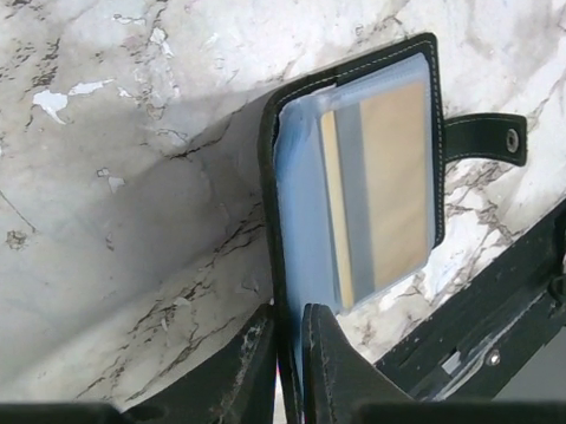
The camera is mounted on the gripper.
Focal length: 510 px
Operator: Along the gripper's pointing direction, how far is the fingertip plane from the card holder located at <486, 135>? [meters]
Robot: 0.101 meters
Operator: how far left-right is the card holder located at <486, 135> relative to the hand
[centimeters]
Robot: right 8.1 centimeters
